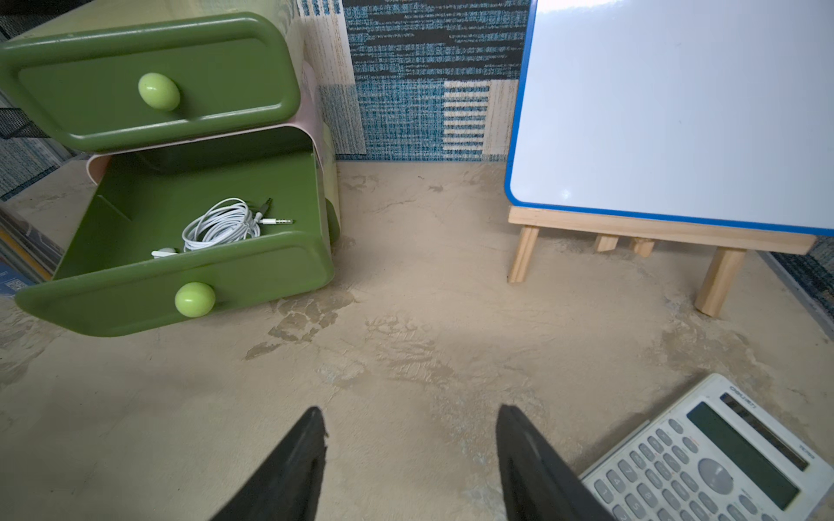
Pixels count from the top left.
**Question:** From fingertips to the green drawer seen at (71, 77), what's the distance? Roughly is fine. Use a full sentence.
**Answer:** The distance separating the green drawer seen at (71, 77) from the fingertips is 325 millimeters.

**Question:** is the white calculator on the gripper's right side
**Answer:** yes

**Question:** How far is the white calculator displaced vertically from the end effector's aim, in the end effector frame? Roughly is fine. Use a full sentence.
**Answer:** Aligning the fingers with the white calculator, as seen in the wrist camera, takes a vertical move of 120 millimeters down.

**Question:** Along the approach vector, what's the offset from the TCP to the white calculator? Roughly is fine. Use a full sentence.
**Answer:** The fingertips would draw even with the white calculator after a forward move of 61 millimeters.

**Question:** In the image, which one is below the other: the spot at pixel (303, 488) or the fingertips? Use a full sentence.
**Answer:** The spot at pixel (303, 488) appears below the fingertips in the image.

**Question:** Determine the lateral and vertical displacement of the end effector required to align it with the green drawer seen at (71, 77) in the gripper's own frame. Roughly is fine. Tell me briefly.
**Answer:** The gripper should go 251 millimeters left and 103 millimeters up.

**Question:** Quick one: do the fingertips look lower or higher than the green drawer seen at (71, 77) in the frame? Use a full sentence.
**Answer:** In the frame, the fingertips appear lower than the green drawer seen at (71, 77).

